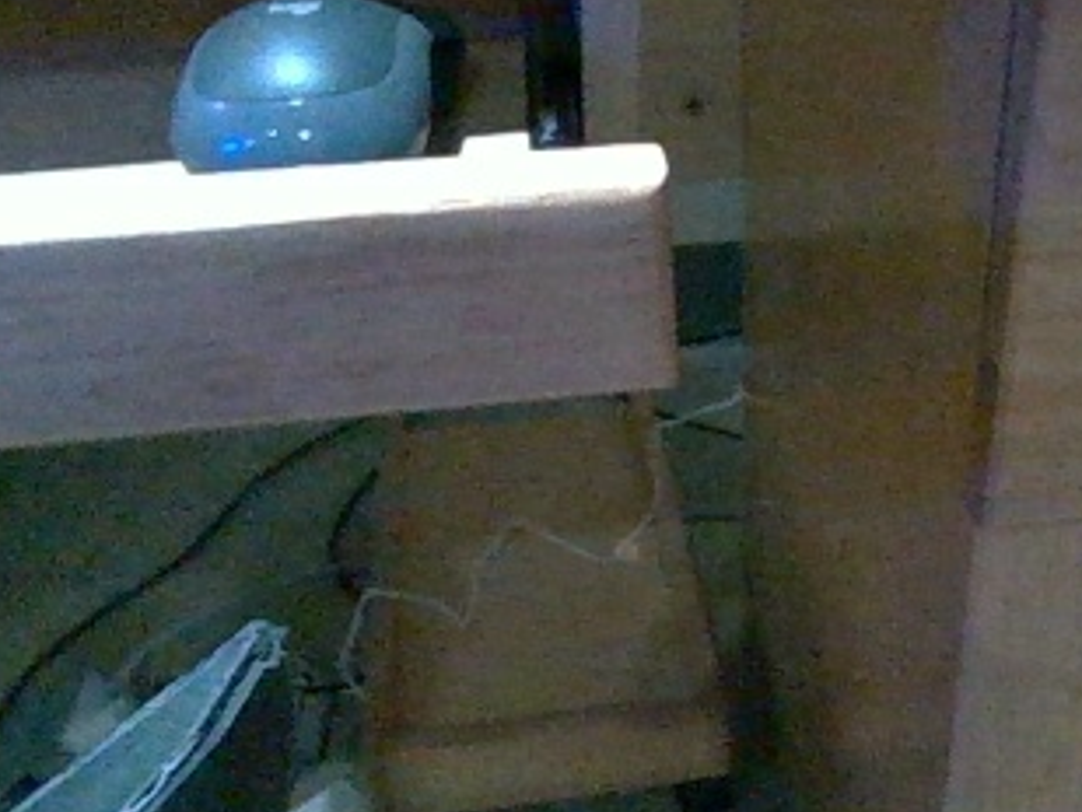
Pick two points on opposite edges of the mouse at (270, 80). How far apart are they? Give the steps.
Physical span ≈ 5.1 cm
Opposite edges: (180, 80), (428, 80)
Apparent span = 428 − 180 = 248 px
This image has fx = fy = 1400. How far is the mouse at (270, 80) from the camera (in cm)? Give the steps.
Distance from the camera = focal length × physical span ÷ apparent span = 1400 × 5.1 ÷ 248 = 28.8 cm
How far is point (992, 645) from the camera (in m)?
0.475
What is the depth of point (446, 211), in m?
0.252
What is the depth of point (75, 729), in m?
1.169
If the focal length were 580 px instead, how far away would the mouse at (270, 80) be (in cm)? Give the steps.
Distance from the camera = focal length × physical span ÷ apparent span = 580 × 5.1 ÷ 248 = 11.9 cm
